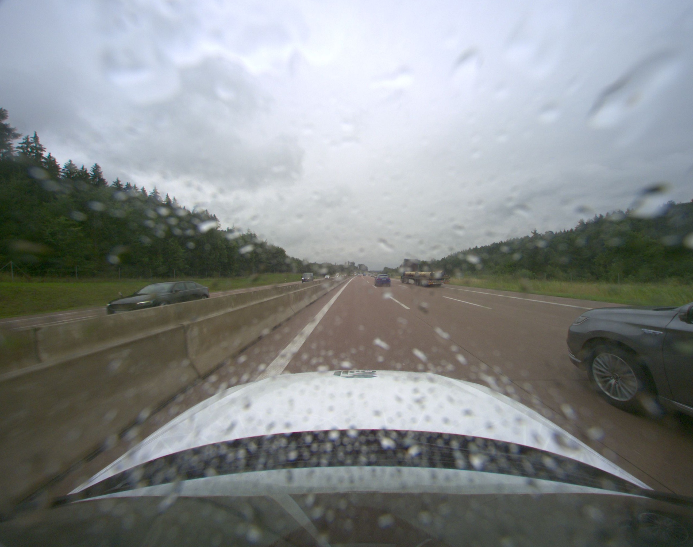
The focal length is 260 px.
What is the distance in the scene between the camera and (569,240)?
6373 centimetres

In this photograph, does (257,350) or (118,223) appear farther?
(118,223)

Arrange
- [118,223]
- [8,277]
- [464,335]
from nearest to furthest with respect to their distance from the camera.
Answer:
[464,335] → [8,277] → [118,223]

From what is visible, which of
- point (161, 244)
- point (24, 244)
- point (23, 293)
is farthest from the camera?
point (161, 244)

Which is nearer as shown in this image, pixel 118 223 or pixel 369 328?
pixel 369 328

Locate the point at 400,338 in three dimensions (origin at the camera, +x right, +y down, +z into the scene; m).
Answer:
(1.17, 1.55, 6.15)

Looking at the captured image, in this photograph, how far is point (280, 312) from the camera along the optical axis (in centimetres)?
835

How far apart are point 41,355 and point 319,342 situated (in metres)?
4.42

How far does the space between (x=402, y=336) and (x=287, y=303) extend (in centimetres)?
475

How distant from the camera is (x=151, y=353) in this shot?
124 inches

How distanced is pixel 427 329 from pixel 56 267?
42.3 m

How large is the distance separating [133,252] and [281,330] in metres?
46.4

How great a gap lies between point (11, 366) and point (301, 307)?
7.88 metres

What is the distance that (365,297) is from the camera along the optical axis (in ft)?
54.8

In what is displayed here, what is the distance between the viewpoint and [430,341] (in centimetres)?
572

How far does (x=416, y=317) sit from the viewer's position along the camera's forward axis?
8.92 metres

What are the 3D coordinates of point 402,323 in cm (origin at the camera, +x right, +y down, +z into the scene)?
(158, 156, 800)

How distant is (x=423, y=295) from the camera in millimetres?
17902

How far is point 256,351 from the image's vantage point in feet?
17.1

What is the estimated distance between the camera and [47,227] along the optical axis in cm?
3163

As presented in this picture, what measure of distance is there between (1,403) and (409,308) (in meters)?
10.7

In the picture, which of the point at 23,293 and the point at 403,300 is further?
the point at 23,293

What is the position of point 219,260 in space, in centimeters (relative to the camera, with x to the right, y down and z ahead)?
(-3220, -273, 6309)
